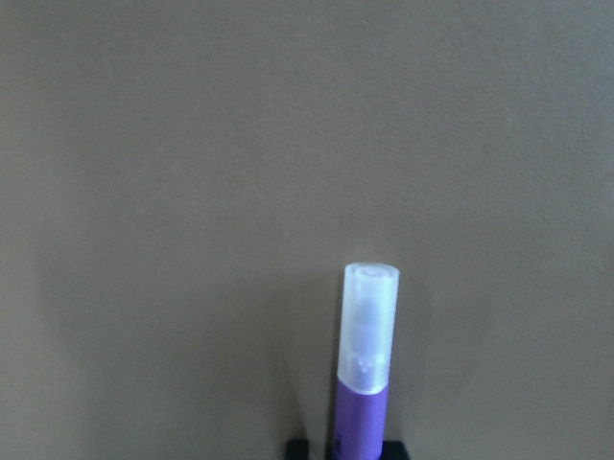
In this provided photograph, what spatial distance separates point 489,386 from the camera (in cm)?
14.7

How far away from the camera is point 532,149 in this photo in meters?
0.128

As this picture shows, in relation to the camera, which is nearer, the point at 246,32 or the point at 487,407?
the point at 246,32

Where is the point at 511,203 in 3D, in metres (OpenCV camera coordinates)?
(0.061, -0.007, 0.132)

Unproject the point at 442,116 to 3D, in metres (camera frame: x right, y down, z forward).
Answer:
(0.038, -0.032, 0.126)

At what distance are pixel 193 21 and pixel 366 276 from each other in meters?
0.084

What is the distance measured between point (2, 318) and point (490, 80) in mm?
165

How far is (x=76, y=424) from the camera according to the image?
151 millimetres

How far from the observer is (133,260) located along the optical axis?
0.447 feet

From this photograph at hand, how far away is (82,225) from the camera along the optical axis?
0.134 m

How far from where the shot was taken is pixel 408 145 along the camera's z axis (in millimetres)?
128

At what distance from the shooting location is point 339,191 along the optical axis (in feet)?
0.430

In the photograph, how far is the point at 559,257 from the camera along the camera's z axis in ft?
0.447

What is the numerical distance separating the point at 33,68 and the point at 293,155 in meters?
0.076

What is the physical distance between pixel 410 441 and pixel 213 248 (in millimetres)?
94

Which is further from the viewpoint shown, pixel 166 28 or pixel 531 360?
pixel 531 360

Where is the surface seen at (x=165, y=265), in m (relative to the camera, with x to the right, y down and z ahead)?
(-0.044, 0.012, 0.137)

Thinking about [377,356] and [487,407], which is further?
[487,407]

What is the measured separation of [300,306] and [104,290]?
0.062 m

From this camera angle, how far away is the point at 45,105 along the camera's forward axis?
12.5cm

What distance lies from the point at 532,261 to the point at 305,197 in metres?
0.073
